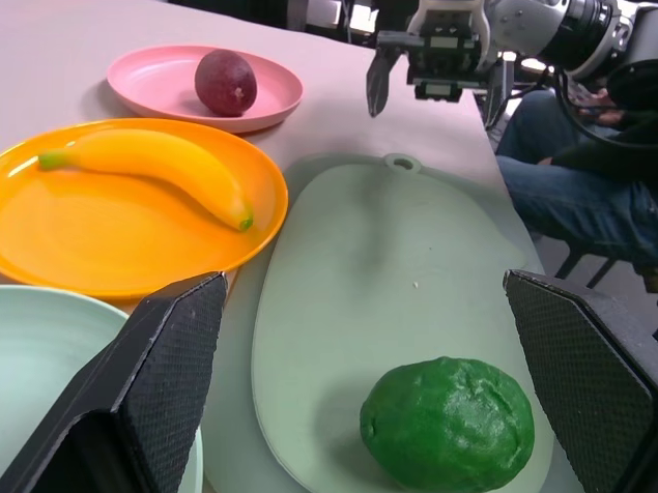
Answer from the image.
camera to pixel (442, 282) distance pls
Roughly 10.9 inches from the viewpoint.
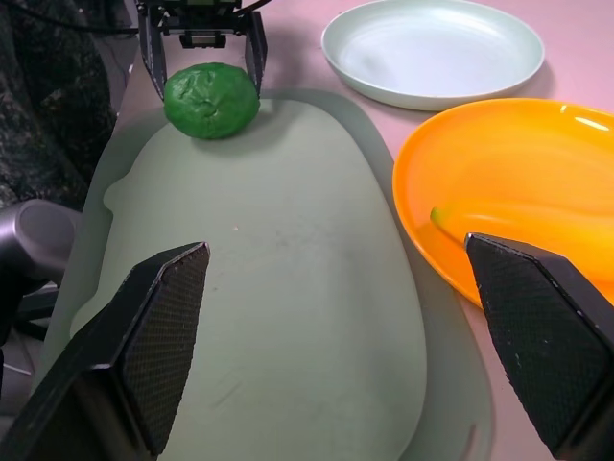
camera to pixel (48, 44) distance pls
Roughly 20.8 inches from the viewpoint.
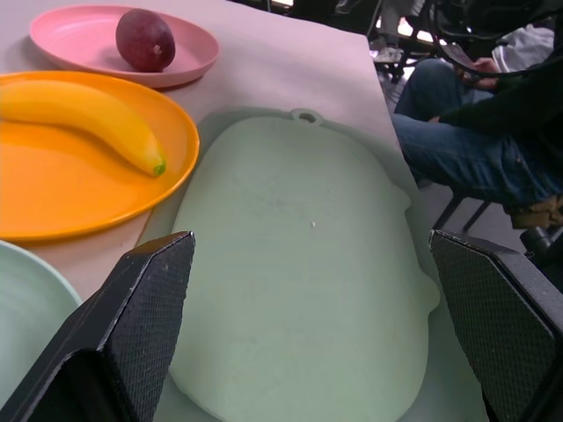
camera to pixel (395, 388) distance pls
Roughly 7.0 inches from the viewpoint.
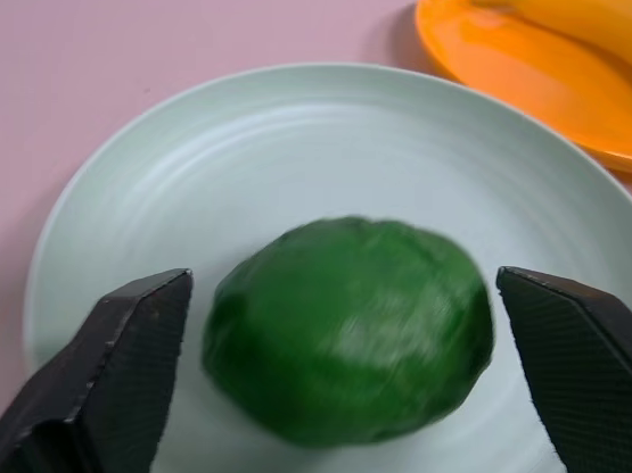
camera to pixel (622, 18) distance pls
Roughly 9.7 inches from the viewpoint.
